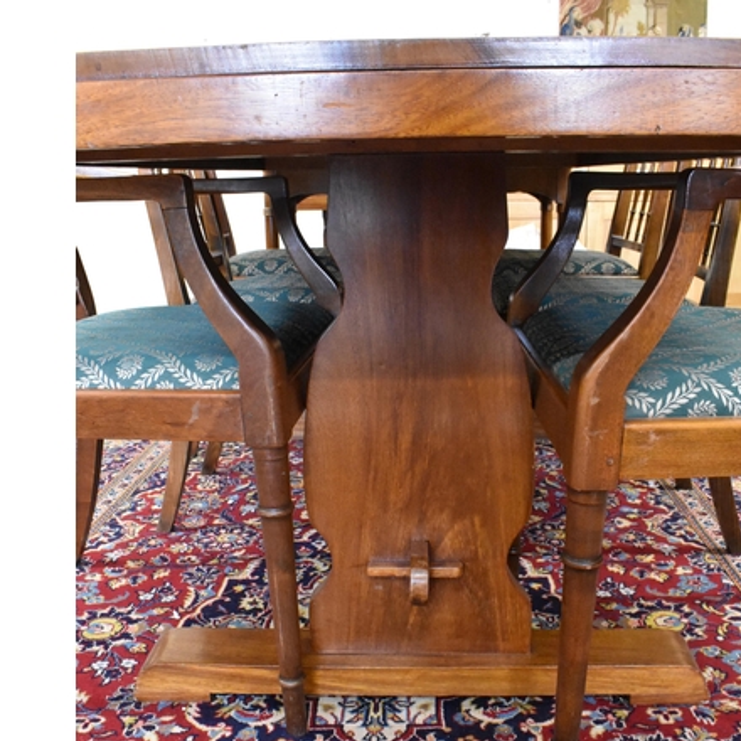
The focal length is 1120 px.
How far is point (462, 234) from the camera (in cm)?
127.7
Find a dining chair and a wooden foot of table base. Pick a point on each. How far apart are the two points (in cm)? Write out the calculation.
Dining chair: at (635, 396), depth ≈ 113.7 cm
Wooden foot of table base: at (418, 677), depth ≈ 141.6 cm
Gap across the image ≈ 41.3 cm
Depth gap = 141.6 − 113.7 = 27.9 cm
Total distance = √(gap across the image² + depth gap²) = √(41.3² + 27.9²) = 49.8 cm
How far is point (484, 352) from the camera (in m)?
1.329
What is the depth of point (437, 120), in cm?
100.4
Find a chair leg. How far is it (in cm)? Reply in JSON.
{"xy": [576, 634], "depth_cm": 120.2}
